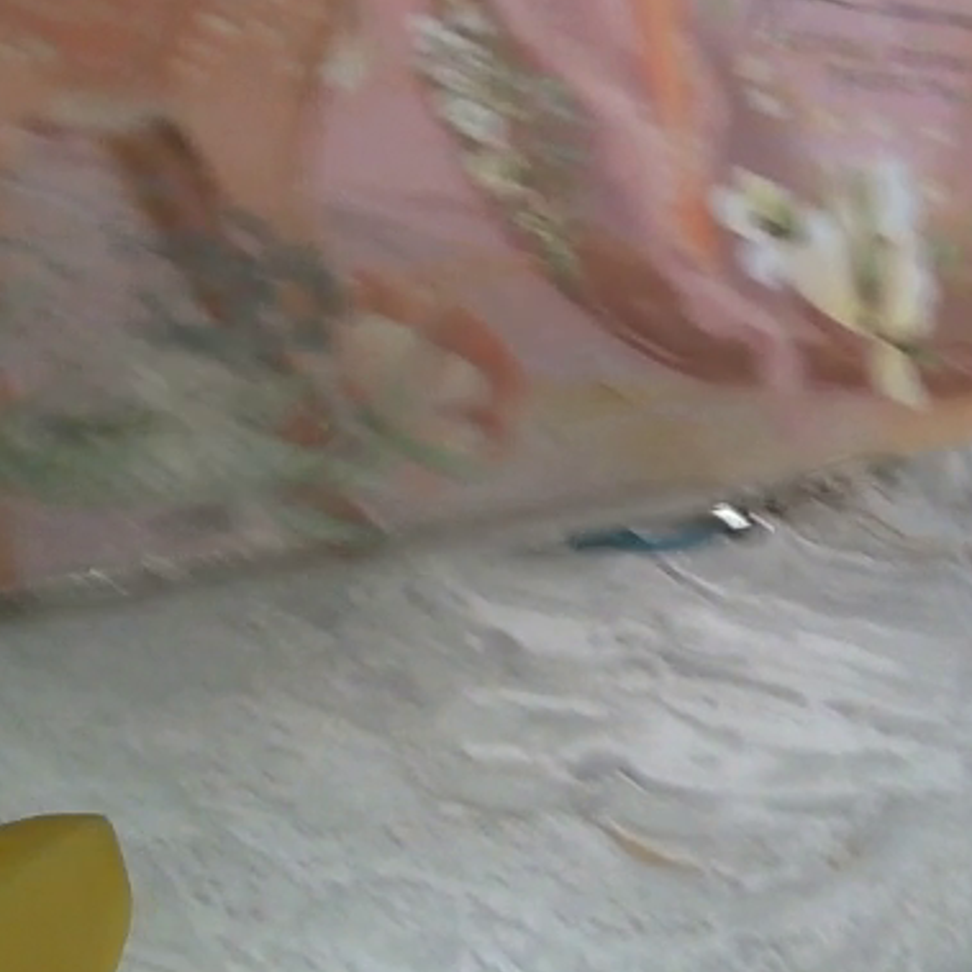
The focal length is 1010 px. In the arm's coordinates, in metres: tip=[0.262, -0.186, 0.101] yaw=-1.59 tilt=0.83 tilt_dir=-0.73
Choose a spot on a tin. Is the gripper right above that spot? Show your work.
Tin: at (503, 214)
Where the gripper would land: (273, 773)
Offset right in the image ~ -0.010 m, after correcting for the viewing angle (in raw pixels, the point is right of the landing spot)
Offset up in the image ~ 0.061 m
Image right, in the arm's axes = (cos(yaw), sin(yaw)) = (cos(-1.59), sin(-1.59)) = (-0.019, -1.000)
Image up, in the arm's axes = (-sin(yaw), cos(yaw)) = (1.000, -0.019)
Move = offset right * image right + offset up * image up = -0.010 * (-0.019, -1.000) + 0.061 * (1.000, -0.019) = (0.061, 0.009) m
Target = tip + move = (0.262, -0.186) + (0.061, 0.009) = (0.323, -0.177) m
Length of the move = sqrt(0.061**2 + 0.009**2) = 0.062 m
Lined up (within 0.02 m)? 0.062 >= 0.02, so no
